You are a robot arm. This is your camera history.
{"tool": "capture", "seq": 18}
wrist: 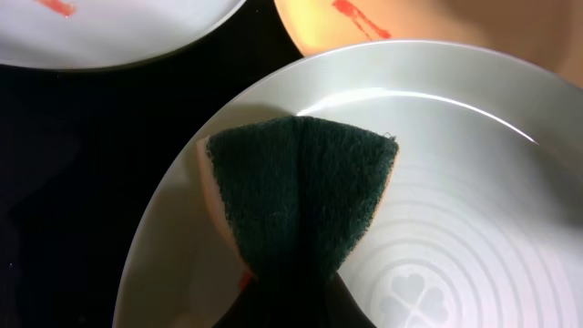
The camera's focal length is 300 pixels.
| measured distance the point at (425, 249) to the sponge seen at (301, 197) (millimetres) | 61 |
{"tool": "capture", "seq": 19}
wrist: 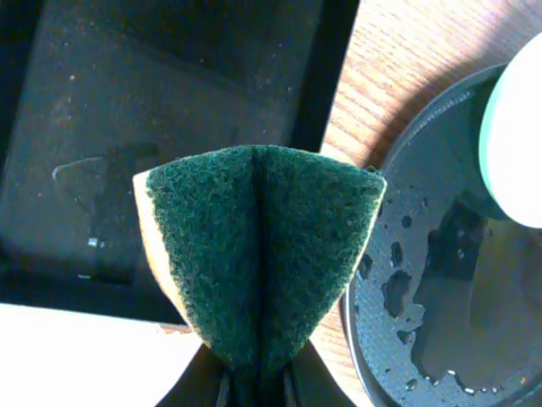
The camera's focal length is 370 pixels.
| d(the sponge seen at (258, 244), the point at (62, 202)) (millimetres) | 191 |
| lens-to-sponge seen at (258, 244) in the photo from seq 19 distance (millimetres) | 79 |
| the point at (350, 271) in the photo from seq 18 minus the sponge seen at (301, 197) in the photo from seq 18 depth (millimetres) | 30 |
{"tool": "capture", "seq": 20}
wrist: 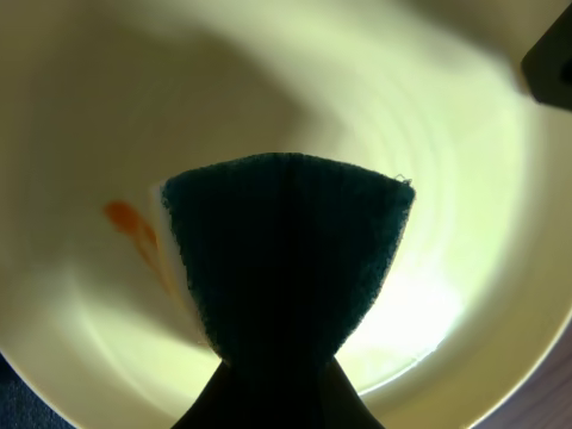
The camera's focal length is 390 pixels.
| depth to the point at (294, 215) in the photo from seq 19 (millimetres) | 78 |
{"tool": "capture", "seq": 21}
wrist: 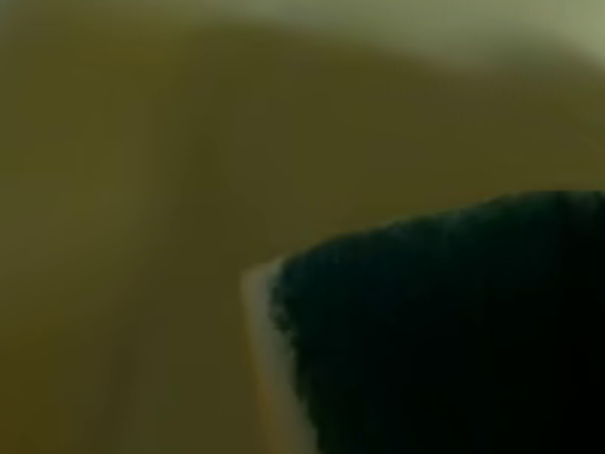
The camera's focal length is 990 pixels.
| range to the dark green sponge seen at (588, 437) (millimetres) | 70 |
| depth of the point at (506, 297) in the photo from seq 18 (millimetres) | 104 |
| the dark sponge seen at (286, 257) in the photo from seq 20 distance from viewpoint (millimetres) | 75 |
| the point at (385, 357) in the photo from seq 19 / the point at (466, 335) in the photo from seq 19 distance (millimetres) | 96 |
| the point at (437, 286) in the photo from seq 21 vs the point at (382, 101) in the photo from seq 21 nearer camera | point at (437, 286) in the photo from seq 21 |
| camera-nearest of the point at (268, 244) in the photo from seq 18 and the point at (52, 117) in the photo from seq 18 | point at (268, 244) in the photo from seq 18 |
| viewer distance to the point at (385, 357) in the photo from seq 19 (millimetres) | 327 |
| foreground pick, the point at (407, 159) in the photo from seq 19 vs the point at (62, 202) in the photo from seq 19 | point at (62, 202) in the photo from seq 19 |
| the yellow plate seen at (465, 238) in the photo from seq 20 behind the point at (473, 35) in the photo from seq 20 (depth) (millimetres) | 24 |
